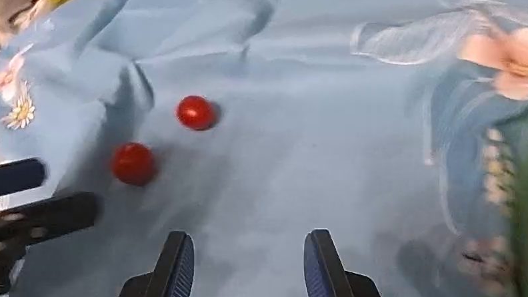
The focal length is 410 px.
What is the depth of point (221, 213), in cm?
25.4
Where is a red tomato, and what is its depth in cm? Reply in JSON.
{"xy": [133, 161], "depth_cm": 28.1}
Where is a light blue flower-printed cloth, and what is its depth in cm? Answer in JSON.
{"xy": [378, 41], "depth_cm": 27.4}
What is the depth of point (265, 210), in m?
0.246
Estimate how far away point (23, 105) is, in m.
0.417
